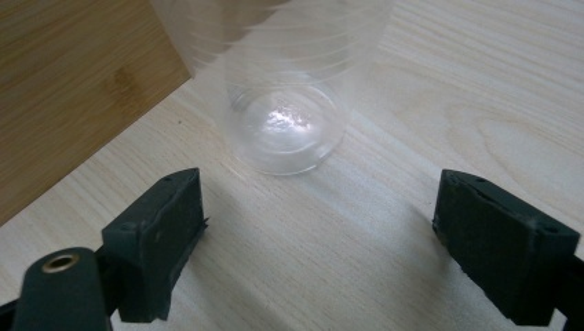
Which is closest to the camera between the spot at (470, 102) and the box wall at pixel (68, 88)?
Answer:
Comparing the spot at (470, 102) and the box wall at pixel (68, 88), the smaller distance from the camera belongs to the box wall at pixel (68, 88).
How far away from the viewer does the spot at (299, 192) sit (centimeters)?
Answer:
The spot at (299, 192) sits 11.0 cm from the camera.
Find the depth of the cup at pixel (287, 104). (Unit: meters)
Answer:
The distance from the camera to the cup at pixel (287, 104) is 0.107 m.
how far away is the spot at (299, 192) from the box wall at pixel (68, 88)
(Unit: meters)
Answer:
Between the box wall at pixel (68, 88) and the spot at (299, 192), the distance is 0.084 m.
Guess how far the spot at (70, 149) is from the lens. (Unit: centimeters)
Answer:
Measured from the camera, the spot at (70, 149) is 10.8 cm away.
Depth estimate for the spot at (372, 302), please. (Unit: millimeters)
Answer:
In camera coordinates, the spot at (372, 302) has a depth of 91 mm.
